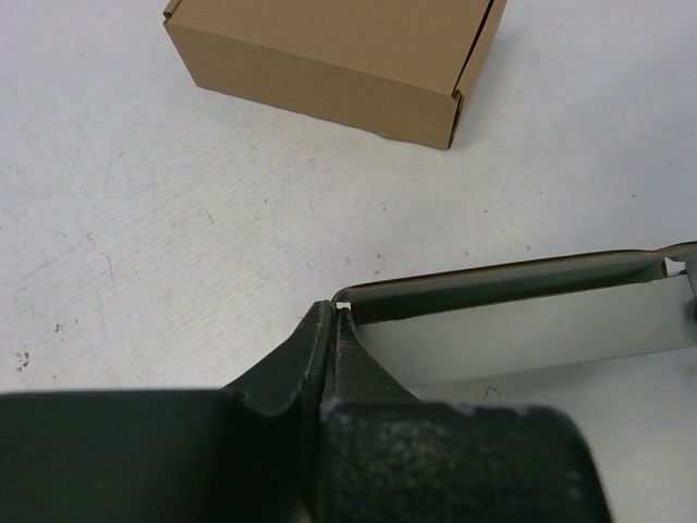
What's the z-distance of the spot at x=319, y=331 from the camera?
About 4.5 in.
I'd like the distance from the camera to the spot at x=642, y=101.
About 10.1 in.
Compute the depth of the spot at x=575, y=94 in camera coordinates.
About 10.3 in.
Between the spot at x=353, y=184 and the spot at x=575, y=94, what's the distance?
About 5.8 in.
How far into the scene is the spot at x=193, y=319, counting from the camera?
About 9.6 in.
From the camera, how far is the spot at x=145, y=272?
About 10.1 in.
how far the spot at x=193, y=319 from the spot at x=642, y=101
About 11.7 in.
